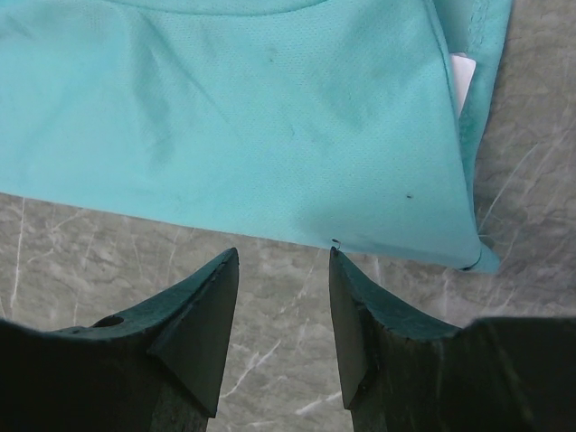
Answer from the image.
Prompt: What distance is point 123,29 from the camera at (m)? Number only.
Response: 0.186

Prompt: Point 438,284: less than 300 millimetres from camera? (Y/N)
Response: Y.

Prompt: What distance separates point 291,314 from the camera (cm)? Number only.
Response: 21.7

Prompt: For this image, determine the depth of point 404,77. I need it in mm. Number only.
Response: 141

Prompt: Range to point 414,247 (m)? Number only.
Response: 0.160

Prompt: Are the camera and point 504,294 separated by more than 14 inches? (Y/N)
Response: N.

